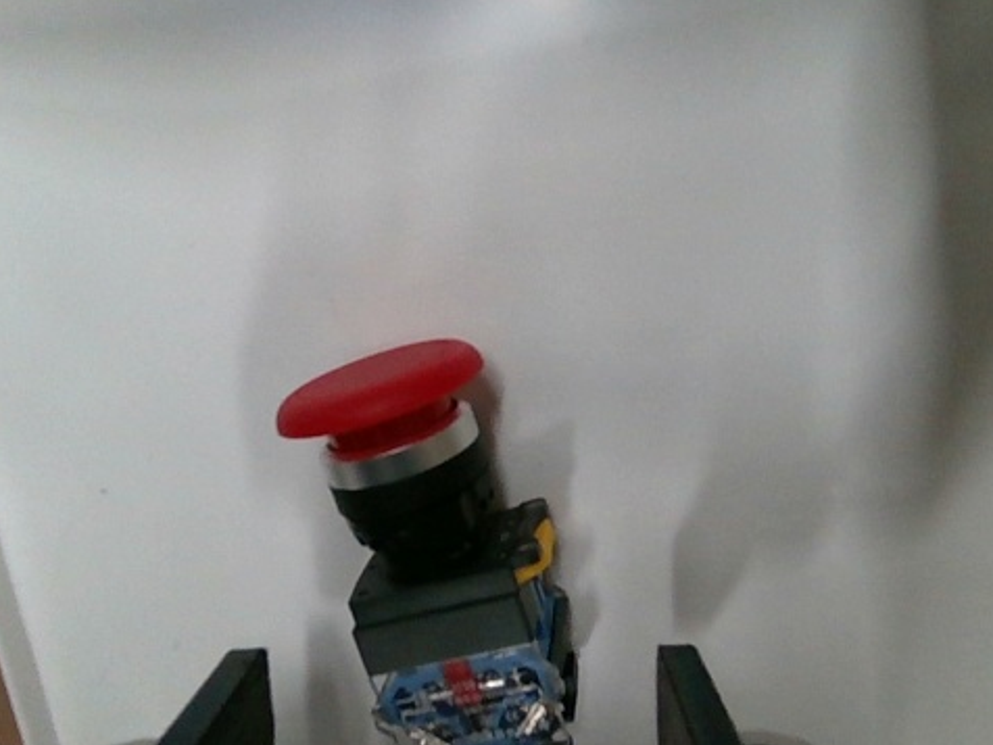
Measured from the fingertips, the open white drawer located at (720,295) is 9cm away.
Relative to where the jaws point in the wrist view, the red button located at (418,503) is 4cm up.
